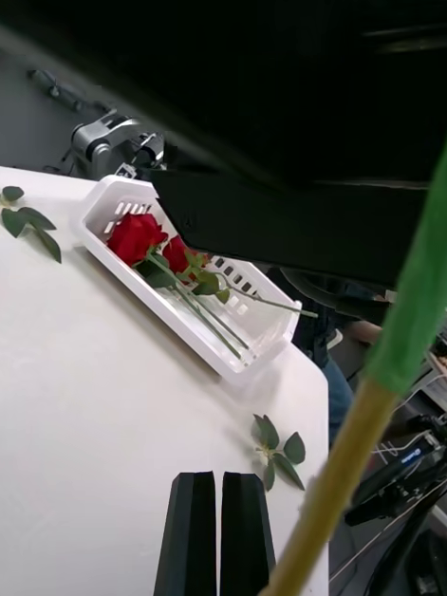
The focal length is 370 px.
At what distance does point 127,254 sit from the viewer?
563 millimetres

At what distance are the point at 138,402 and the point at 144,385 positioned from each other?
32mm

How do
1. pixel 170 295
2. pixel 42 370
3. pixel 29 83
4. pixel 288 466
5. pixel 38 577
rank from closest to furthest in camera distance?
1. pixel 38 577
2. pixel 42 370
3. pixel 288 466
4. pixel 170 295
5. pixel 29 83

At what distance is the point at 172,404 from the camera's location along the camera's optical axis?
1.460ft

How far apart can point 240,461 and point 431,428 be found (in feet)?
2.71

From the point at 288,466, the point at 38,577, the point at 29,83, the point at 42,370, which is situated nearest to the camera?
the point at 38,577

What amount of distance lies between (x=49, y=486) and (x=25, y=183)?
520 millimetres

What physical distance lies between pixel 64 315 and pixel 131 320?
10.6 centimetres

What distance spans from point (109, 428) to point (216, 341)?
0.29 m

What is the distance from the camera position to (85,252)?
58.1 centimetres

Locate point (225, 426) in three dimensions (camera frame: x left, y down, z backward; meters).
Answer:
(-0.002, 0.167, -0.483)

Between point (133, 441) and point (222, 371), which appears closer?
point (133, 441)

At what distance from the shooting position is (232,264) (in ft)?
2.49

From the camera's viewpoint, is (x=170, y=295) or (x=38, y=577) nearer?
(x=38, y=577)

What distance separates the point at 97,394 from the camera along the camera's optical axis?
1.248ft

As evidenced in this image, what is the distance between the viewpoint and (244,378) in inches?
20.91

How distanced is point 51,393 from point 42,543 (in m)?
0.13

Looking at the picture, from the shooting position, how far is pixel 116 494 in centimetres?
30.9

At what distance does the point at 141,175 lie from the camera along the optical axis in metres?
1.82

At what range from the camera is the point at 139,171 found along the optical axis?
1795 millimetres

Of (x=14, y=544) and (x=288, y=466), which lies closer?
(x=14, y=544)

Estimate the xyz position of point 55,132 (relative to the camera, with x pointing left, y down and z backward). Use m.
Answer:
(1.551, -1.534, -3.400)

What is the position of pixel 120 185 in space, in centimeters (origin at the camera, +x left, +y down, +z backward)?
(16.1, -17.5, -57.7)
